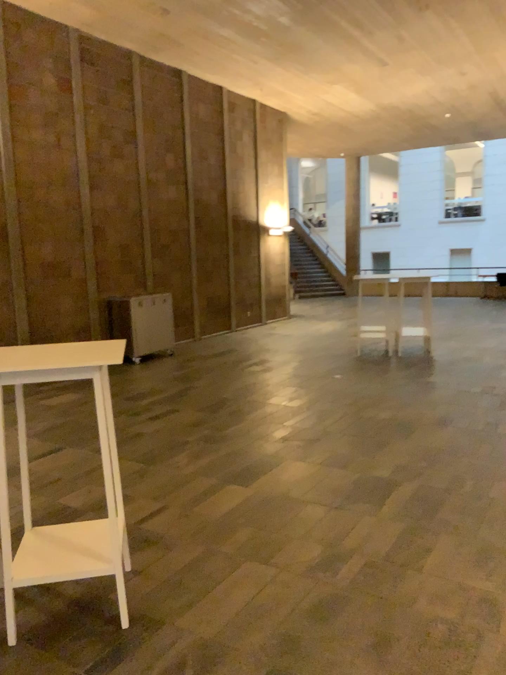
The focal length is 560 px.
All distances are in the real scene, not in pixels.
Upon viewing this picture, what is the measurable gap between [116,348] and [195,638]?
1249mm

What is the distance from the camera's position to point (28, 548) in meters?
2.52

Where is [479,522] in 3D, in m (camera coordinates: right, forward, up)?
(1.29, 3.22, -1.06)

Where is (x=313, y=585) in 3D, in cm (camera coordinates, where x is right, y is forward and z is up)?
(28, 266, -118)

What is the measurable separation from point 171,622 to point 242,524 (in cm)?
90

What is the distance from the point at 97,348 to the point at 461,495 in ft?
8.14

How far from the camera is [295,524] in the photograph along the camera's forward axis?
327 cm

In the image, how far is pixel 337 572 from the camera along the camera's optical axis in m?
2.77

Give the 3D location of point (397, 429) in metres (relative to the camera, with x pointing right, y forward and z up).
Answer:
(1.24, 4.86, -0.81)

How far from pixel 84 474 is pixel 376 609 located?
7.85 feet

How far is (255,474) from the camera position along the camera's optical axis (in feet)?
13.2

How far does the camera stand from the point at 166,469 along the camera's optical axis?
4.15 metres

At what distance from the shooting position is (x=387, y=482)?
3809 millimetres

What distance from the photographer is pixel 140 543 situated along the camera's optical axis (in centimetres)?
311

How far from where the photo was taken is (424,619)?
7.87ft

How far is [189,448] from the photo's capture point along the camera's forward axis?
4.57 meters
